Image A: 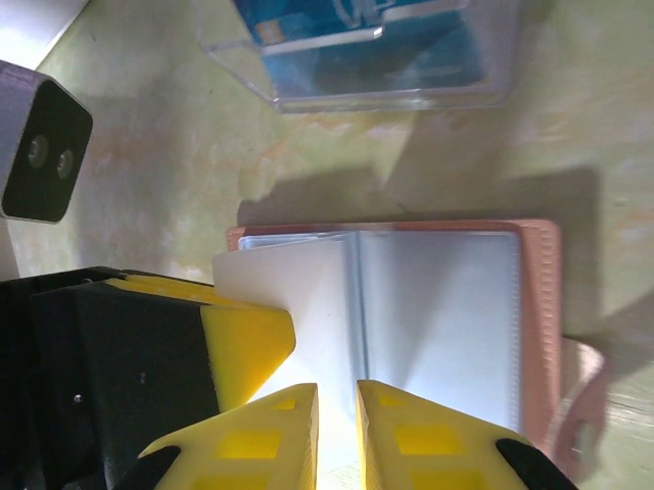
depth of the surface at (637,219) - 11.7 centimeters
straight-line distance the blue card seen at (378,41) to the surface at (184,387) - 12.3 centimeters
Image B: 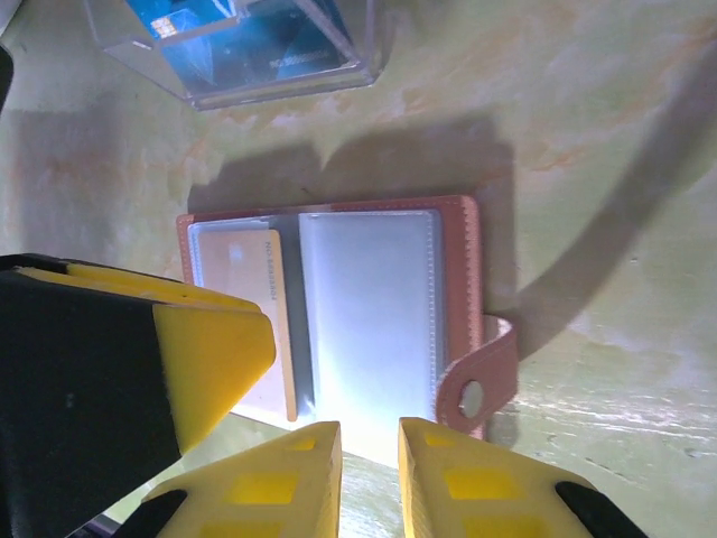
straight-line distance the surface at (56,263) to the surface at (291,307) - 8.4 centimeters
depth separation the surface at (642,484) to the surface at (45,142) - 17.1 centimeters
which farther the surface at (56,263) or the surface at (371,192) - the surface at (371,192)
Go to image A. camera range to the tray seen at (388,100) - 15.8 centimeters
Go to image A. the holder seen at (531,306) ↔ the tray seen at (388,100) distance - 9.3 centimeters
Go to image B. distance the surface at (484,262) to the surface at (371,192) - 5.0 centimeters
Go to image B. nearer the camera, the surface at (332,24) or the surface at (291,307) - the surface at (332,24)
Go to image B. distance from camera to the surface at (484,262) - 14.7 centimeters
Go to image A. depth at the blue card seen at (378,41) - 13.0 centimeters
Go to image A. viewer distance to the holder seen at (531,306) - 13.3 centimeters
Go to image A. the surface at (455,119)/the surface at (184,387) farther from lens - the surface at (455,119)
